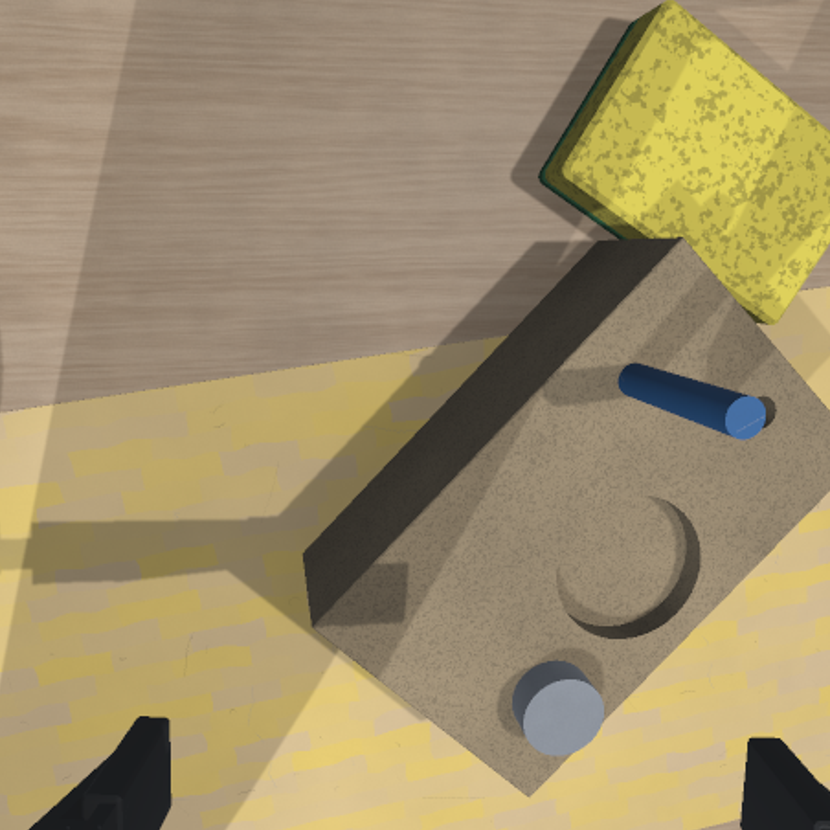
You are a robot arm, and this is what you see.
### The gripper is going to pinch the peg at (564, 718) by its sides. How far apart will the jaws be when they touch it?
approximately 2.7 cm

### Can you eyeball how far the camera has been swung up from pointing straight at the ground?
approximately 16 degrees

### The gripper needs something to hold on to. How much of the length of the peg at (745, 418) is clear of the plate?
approximately 5.6 cm

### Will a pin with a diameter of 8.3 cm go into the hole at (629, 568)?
no

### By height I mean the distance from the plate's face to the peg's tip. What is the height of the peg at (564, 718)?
approximately 1.2 cm

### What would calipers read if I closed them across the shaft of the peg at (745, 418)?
approximately 1.1 cm

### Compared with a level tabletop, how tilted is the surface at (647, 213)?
approximately 2 degrees

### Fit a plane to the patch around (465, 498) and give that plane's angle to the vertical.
approximately 90 degrees

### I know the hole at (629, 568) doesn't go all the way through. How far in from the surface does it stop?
approximately 0.9 cm

